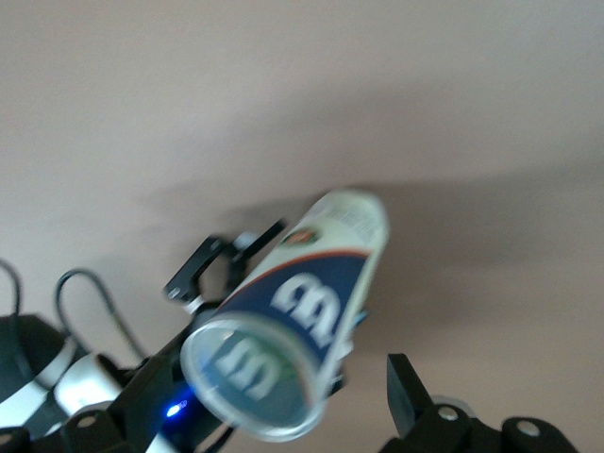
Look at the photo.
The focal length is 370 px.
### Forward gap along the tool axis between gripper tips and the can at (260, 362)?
roughly 0.03 m

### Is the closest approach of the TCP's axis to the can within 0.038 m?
yep

